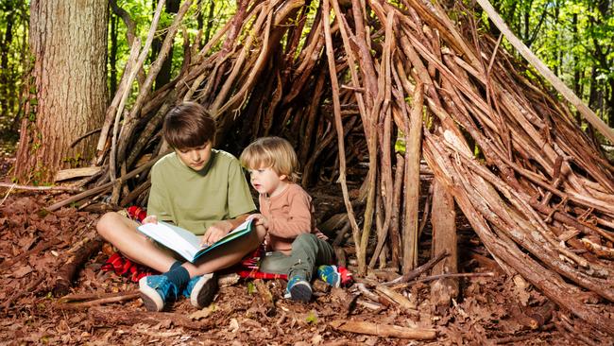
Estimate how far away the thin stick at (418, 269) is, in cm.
348.4
